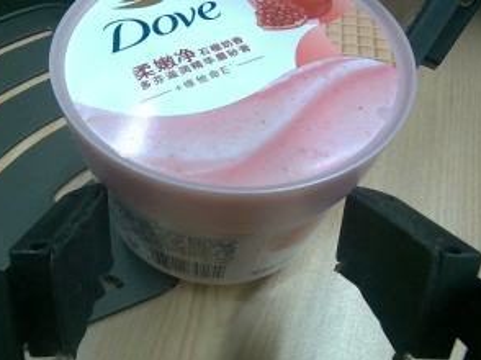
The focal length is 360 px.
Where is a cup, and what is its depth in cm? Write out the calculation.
Location: (234, 100)
Endpoints: (76, 142), (388, 142)
Size in the image = 388 − 76 = 312 px
True size ≈ 6.5 cm
Depth = focal length × true size / size in the image = 360 × 6.5 / 312 = 7.5 cm
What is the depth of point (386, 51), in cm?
8.2
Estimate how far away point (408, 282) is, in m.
0.07
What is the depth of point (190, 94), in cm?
7.6
